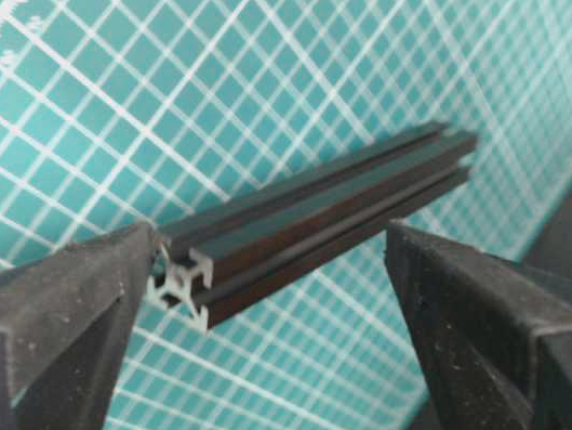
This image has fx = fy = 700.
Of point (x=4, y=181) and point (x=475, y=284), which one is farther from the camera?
point (x=4, y=181)
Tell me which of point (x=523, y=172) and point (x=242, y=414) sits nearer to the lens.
point (x=242, y=414)
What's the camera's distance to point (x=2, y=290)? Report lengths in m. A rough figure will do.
0.09
